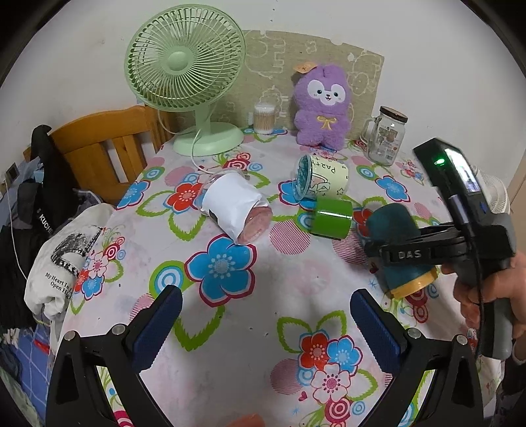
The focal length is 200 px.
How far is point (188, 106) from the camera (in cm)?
30.6
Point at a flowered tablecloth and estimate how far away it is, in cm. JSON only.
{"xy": [229, 328], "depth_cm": 18.5}
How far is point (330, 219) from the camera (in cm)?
23.6
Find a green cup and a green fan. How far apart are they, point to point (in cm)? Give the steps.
Green cup: pixel (332, 218), depth: about 23.6 cm
Green fan: pixel (185, 66), depth: about 22.3 cm
Offset across the image: about 32.0 cm
Depth offset = 23.6 - 22.3 = 1.3 cm
Total distance = sqrt(offset across the image^2 + depth offset^2) = sqrt(32.0^2 + 1.3^2) = 32.0 cm
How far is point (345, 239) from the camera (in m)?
0.267
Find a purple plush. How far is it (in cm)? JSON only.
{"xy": [322, 105], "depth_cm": 37.8}
